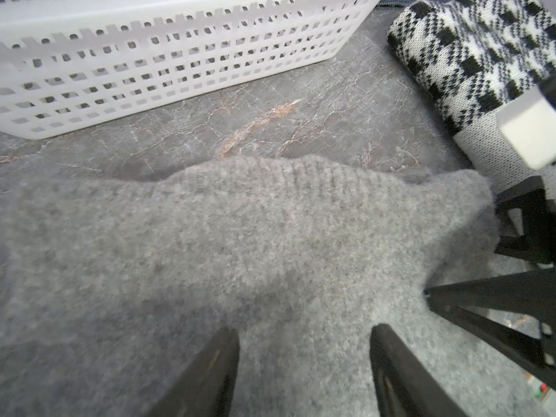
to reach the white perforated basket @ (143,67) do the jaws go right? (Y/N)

N

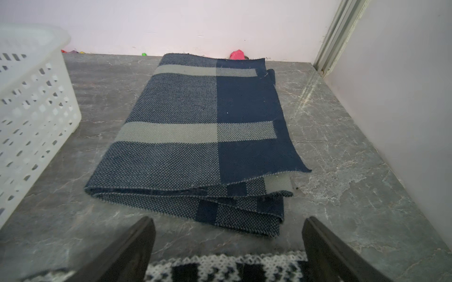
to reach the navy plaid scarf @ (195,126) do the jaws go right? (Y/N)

N

